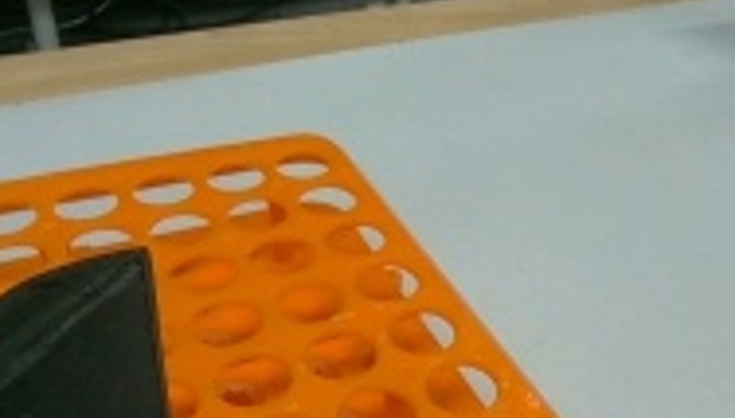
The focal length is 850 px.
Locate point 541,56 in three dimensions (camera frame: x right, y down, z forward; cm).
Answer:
(10.2, -8.9, 49.1)

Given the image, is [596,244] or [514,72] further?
[514,72]

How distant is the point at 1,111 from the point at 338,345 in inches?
10.20

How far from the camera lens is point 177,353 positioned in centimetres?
21.6

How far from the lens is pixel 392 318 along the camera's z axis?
0.226m

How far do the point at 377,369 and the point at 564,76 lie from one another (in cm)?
30.6

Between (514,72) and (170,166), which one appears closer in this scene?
(170,166)

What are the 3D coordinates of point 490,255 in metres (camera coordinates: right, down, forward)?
(0.049, 0.018, 0.331)

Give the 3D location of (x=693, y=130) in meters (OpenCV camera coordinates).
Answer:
(0.169, -0.041, 0.423)

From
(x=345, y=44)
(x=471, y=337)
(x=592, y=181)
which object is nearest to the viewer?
(x=471, y=337)

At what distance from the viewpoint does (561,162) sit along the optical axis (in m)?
0.393

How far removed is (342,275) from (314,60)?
25.1cm

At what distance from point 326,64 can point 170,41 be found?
0.117m

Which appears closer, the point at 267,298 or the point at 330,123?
the point at 267,298

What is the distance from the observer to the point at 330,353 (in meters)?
0.221

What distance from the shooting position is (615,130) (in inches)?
16.51

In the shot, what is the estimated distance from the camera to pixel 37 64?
1.637ft

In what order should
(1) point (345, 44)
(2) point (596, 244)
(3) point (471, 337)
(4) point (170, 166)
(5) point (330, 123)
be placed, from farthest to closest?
(1) point (345, 44), (5) point (330, 123), (2) point (596, 244), (4) point (170, 166), (3) point (471, 337)

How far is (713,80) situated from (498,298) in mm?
250

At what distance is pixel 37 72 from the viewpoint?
1.606ft

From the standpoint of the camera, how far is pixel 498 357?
0.215 meters

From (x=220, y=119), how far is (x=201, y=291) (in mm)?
189

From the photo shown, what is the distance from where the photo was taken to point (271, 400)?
8.03 inches
